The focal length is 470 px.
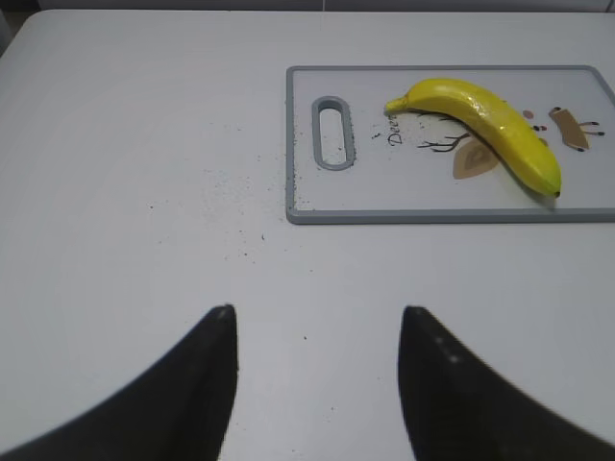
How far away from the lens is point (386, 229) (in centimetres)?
41.3

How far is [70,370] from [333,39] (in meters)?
0.470

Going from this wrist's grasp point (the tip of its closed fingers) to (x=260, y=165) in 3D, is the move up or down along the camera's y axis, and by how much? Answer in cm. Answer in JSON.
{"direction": "up", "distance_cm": 8.3}

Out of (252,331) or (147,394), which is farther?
(252,331)

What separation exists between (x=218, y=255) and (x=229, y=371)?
29.6 cm

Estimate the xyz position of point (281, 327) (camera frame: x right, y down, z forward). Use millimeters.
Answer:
(-22, 83, 357)

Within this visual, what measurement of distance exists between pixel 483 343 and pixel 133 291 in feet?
0.891

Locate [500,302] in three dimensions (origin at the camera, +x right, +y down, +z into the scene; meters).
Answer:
(0.147, 0.066, 0.367)

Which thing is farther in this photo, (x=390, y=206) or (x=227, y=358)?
(x=390, y=206)

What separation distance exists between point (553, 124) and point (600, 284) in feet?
0.617

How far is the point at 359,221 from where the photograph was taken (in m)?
0.419

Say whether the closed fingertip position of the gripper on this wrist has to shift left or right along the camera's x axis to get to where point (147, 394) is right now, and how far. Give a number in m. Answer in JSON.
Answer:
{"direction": "left", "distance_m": 0.029}

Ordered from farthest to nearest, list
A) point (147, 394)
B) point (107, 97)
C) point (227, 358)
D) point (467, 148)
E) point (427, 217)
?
1. point (107, 97)
2. point (467, 148)
3. point (427, 217)
4. point (227, 358)
5. point (147, 394)

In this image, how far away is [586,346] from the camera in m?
0.343

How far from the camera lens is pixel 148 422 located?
7.0 cm

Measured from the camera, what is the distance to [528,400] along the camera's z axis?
3.07 inches

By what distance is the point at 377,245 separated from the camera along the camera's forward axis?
0.402 metres

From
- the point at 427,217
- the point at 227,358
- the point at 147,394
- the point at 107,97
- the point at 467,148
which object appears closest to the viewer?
the point at 147,394

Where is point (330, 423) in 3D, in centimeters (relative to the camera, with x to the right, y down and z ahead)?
(1.3, 13.6, 31.3)

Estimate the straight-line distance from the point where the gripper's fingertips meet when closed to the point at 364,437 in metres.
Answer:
0.220

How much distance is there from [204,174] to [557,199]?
32.7 cm

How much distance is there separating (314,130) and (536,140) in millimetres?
210

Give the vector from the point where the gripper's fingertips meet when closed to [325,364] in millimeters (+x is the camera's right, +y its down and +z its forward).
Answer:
(9, 73, 218)

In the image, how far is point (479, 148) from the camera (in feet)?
1.534

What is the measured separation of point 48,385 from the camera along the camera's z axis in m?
0.332

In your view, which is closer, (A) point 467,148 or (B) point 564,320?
(B) point 564,320

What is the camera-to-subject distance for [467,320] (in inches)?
14.06
